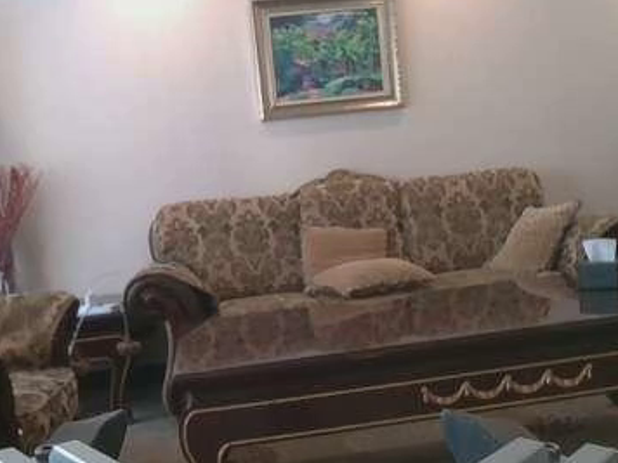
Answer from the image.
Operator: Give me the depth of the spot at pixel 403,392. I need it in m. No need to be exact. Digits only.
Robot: 1.7
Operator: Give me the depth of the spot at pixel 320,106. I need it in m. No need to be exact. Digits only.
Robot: 3.9
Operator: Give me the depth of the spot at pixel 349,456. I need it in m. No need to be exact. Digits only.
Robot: 2.4
